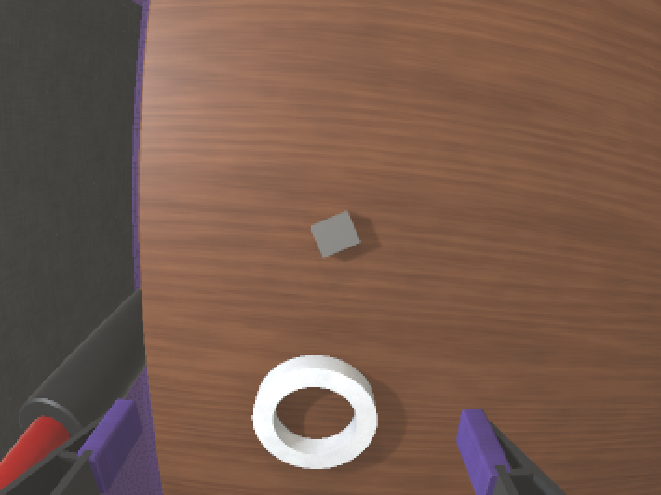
Query: Left or right: where is the block relative to the jaws?
Result: Right.
Query: How far is the block from where the picture was taken?
Result: 359 millimeters.
Query: Give the lateral move that would center the gripper on the spot at pixel (352, 19).
Result: 23 millimeters right.
Query: From what the wrist cam shows, up or down to be dead-on the roll of tape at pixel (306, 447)?
Result: Down.
Query: closest to fingertips? the spot at pixel (198, 427) / the spot at pixel (442, 79)
Result: The spot at pixel (442, 79).
